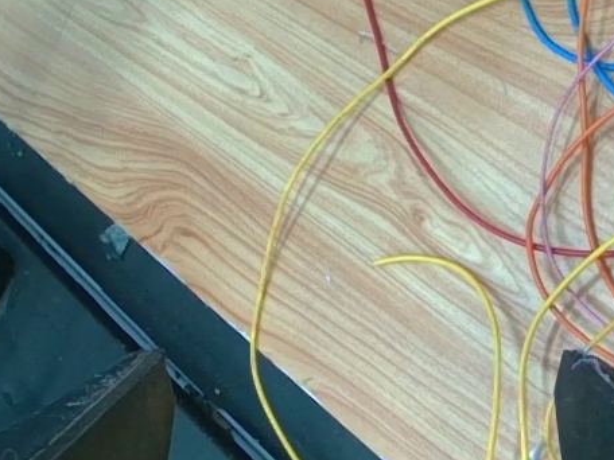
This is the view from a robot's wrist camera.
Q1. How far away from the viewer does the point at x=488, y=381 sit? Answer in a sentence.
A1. Looking through the camera, the point at x=488, y=381 is about 261 millimeters away.

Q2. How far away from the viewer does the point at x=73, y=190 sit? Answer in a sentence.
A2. Looking through the camera, the point at x=73, y=190 is about 432 millimeters away.

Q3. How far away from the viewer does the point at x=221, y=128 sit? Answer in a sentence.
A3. Looking through the camera, the point at x=221, y=128 is about 349 millimeters away.

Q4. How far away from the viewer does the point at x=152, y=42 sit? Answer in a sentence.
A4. Looking through the camera, the point at x=152, y=42 is about 382 millimeters away.

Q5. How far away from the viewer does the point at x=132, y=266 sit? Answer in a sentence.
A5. Looking through the camera, the point at x=132, y=266 is about 396 millimeters away.

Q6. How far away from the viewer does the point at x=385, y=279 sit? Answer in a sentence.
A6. Looking through the camera, the point at x=385, y=279 is about 289 millimeters away.

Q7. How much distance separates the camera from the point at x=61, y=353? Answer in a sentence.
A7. Relative to the camera, the point at x=61, y=353 sits at a depth of 392 millimeters.

